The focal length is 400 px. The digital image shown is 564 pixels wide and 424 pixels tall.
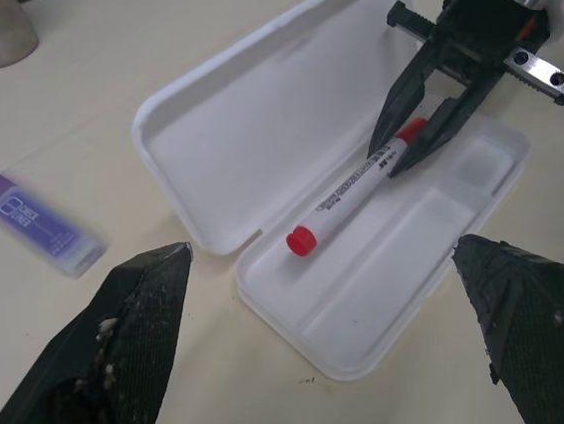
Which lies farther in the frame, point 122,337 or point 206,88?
point 206,88

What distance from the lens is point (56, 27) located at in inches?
15.57

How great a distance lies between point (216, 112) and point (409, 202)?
0.418ft

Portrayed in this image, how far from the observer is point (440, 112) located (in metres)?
0.209

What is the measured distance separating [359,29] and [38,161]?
0.239m

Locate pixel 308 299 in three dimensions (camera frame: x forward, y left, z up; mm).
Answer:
(205, -14, -46)

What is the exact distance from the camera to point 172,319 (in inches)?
3.53

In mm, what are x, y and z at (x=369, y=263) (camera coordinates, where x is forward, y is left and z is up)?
(214, -48, -29)

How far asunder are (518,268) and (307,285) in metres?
0.141

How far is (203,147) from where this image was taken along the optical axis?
18.3cm

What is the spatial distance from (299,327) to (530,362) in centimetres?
13.4

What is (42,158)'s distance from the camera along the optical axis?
0.945ft

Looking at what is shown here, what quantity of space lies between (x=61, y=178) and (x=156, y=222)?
0.287ft

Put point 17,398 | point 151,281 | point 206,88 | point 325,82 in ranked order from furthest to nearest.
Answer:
point 325,82 > point 206,88 > point 151,281 > point 17,398

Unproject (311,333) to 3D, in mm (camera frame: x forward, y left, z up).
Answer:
(194, -15, -61)

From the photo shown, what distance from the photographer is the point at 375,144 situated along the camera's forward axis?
225mm

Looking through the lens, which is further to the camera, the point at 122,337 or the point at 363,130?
the point at 363,130

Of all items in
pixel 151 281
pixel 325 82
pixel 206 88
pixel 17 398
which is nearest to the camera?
pixel 17 398

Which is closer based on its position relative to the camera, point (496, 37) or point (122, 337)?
point (122, 337)

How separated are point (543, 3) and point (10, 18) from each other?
41.0 cm

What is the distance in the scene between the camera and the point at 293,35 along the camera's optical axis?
0.193m

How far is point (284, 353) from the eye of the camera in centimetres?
19.2

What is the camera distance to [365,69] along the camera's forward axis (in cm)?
24.1
